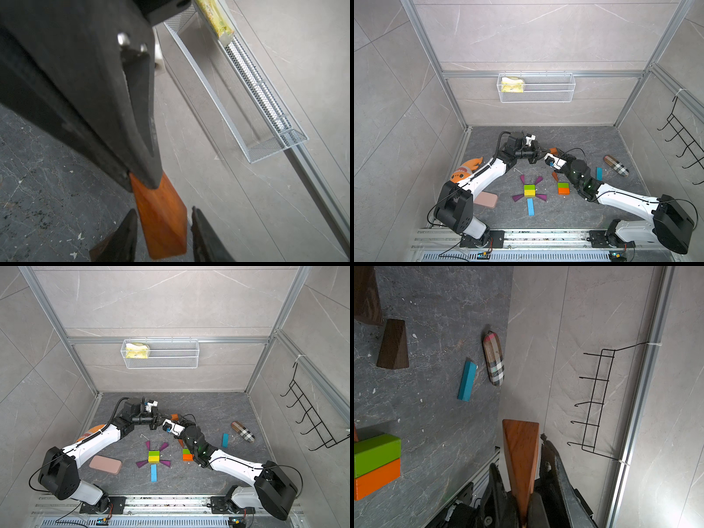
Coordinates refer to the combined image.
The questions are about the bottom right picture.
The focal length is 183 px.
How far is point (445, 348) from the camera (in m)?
0.37
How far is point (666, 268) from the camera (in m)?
0.52
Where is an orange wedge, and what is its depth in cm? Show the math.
Position in the image: (520, 450)
Edges: (521, 420), (521, 523)
Apparent span = 523 - 420 = 103 px
Real span ≈ 5.0 cm
Depth = focal length * real span / apparent span = 183 * 5.0 / 103 = 8.9 cm
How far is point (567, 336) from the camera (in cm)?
64.4
